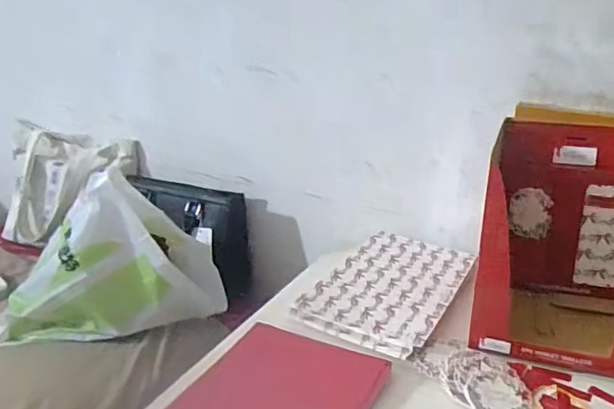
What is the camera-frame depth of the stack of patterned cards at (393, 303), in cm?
75.5
